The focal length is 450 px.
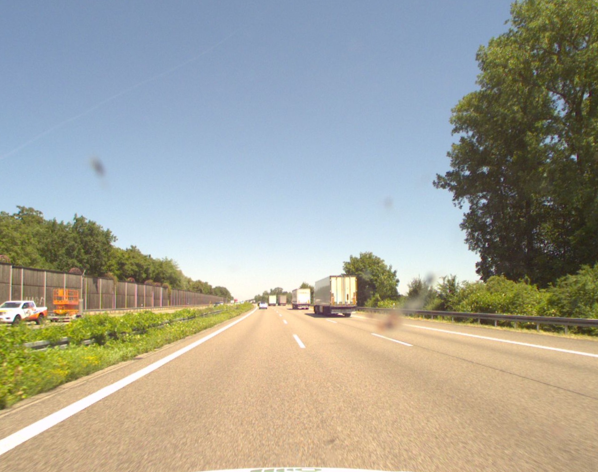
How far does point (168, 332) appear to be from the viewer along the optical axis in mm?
18620

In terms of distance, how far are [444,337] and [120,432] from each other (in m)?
15.2

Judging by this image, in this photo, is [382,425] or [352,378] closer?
[382,425]

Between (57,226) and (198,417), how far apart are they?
64.6 m

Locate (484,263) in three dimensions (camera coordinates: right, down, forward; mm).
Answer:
(25460, 4011, 63340)

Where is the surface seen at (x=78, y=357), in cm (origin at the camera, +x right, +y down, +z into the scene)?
(-506, 274, 975)

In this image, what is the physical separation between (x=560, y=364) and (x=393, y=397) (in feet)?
18.6

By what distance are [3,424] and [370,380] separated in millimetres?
5890

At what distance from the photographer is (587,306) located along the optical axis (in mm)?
20926

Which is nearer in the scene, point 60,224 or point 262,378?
point 262,378

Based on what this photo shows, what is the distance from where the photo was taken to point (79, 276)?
56342 mm

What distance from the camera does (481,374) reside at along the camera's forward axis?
8.86m

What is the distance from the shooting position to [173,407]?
6160 millimetres

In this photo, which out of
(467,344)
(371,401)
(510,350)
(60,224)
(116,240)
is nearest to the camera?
(371,401)

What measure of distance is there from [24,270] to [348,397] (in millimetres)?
48888

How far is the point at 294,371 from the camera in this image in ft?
31.0

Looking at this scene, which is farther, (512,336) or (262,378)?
(512,336)

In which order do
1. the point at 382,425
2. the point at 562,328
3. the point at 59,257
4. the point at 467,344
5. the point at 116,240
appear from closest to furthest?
the point at 382,425
the point at 467,344
the point at 562,328
the point at 59,257
the point at 116,240

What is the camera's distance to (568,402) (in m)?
6.45

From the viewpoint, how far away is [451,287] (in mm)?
38435

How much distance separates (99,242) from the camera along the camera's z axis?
208 ft

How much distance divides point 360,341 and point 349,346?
2009 millimetres

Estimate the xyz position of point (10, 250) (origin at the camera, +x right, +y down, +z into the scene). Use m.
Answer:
(-33.09, 1.68, 50.12)
